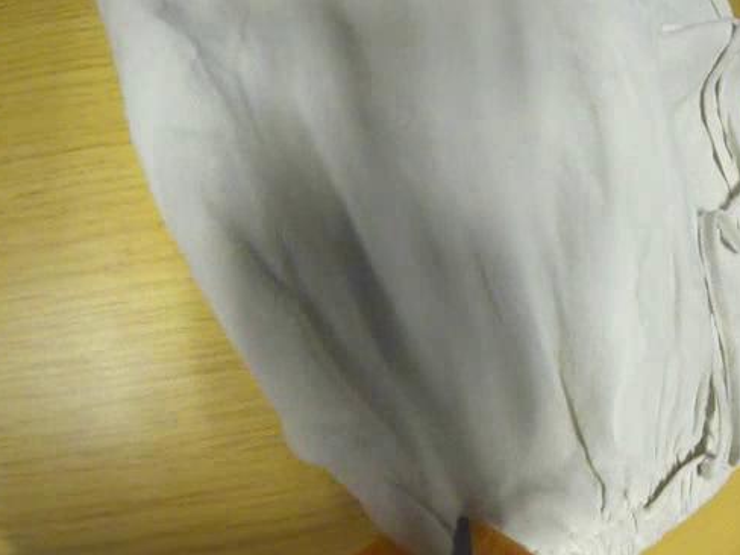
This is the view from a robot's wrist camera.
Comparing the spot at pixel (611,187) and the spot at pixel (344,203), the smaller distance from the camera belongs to the spot at pixel (344,203).
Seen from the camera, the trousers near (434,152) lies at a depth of 0.12 meters.
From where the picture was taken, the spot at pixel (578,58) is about 0.14 meters away.
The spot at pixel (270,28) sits 0.11 meters from the camera.
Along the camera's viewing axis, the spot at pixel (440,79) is 0.13 meters out.
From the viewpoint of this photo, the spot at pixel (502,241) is 0.13 meters away.
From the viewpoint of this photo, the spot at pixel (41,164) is 0.10 meters away.
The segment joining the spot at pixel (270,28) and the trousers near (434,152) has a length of 0.06 meters.
